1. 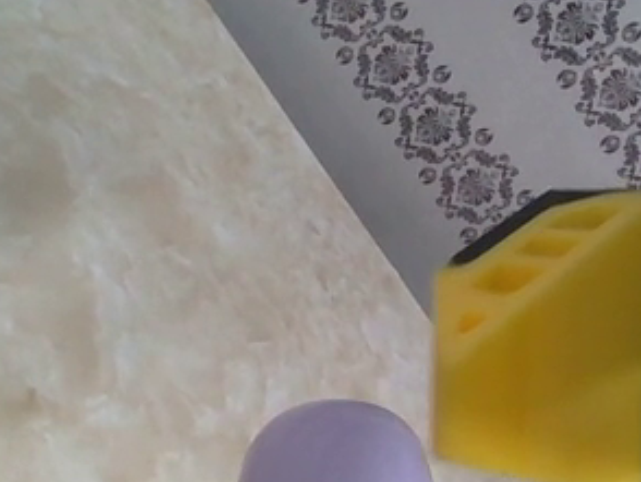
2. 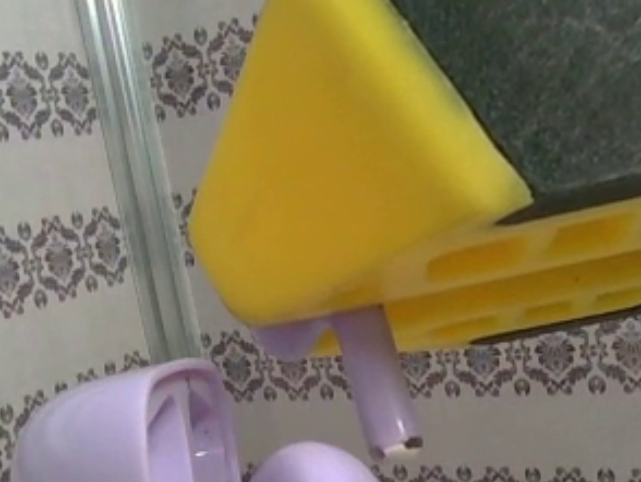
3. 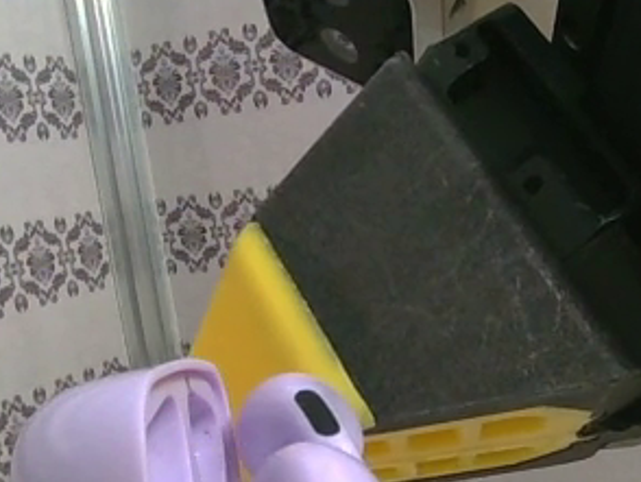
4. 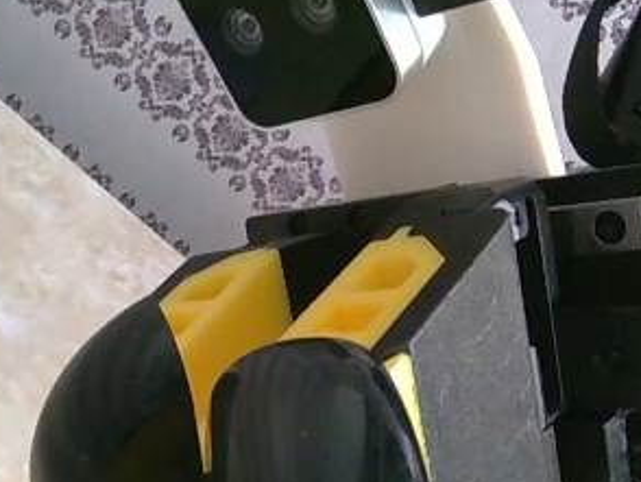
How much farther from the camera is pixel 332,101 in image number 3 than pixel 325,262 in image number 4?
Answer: 21.2 in
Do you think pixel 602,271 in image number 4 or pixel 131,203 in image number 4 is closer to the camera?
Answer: pixel 602,271 in image number 4
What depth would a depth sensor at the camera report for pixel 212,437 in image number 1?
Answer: about 15.4 in
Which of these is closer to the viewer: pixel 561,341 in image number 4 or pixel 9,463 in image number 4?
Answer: pixel 561,341 in image number 4
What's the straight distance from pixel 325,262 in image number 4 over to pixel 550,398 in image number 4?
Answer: about 2.0 in
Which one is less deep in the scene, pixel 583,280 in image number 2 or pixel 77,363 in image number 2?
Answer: pixel 583,280 in image number 2
